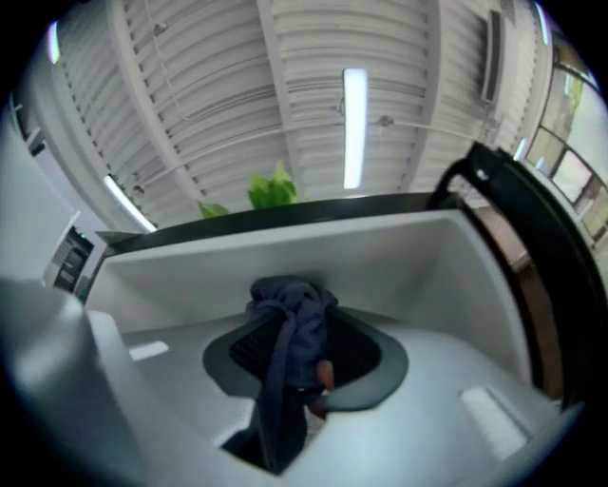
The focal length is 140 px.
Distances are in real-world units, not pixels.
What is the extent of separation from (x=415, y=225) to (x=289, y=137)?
1626mm

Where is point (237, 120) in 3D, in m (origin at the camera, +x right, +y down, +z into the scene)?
(-0.743, -1.281, 1.206)

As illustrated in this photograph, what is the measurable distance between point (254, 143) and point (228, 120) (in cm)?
39.5

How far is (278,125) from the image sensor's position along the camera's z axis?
4.322 feet

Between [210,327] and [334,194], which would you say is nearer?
[210,327]

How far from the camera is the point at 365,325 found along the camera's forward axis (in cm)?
7.1

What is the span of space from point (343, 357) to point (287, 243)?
0.287ft

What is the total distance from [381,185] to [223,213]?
2407 millimetres

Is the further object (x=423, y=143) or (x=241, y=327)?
(x=423, y=143)

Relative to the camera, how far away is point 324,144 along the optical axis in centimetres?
152.6

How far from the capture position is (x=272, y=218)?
0.087 meters

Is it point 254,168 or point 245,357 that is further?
point 254,168

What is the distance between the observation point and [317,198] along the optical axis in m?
2.162

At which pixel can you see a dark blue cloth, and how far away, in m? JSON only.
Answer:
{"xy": [284, 305], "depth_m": 0.099}

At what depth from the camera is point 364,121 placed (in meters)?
0.986

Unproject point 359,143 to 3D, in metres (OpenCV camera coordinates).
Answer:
(0.513, -0.892, 1.153)

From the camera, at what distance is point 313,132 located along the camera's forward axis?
1412 mm

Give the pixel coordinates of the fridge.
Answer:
[400,256]

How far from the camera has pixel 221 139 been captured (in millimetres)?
1340
